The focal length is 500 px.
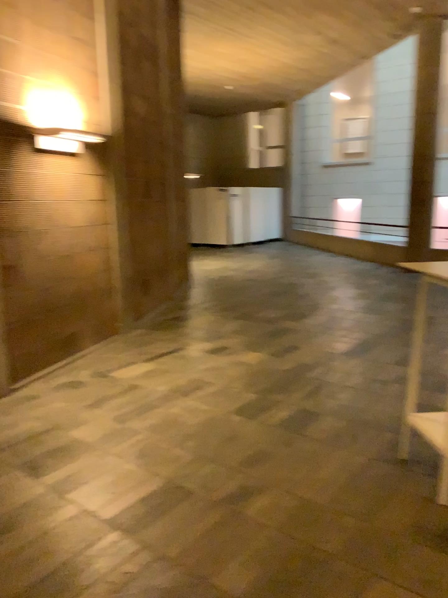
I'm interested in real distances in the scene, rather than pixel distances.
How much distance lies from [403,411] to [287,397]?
909 mm

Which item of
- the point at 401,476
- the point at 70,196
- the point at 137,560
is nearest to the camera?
the point at 137,560

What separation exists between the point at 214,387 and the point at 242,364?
0.61m

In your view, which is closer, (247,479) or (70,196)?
(247,479)

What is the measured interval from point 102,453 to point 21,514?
0.66 meters

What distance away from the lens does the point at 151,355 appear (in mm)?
4961

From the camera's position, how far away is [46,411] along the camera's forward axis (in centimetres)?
375

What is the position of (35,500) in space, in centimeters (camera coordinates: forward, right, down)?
(265, -101, 108)

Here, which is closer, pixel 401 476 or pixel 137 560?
pixel 137 560

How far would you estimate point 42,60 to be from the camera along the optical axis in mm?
4234

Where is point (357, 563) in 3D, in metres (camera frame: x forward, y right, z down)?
(2.15, 0.57, 1.15)

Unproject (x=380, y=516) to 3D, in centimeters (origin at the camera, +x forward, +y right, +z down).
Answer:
(244, 76, 107)

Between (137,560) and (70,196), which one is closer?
(137,560)

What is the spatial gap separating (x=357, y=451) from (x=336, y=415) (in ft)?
1.66

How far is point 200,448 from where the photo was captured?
3137 mm

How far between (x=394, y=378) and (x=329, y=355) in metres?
0.75

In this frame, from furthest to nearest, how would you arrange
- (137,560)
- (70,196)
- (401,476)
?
(70,196)
(401,476)
(137,560)

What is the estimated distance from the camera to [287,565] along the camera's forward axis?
2.14 meters

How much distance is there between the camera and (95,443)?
3.23 metres

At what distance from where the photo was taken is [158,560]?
218 centimetres

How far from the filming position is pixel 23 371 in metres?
4.28

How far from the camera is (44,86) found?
4273 millimetres

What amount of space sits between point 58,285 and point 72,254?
1.11 feet
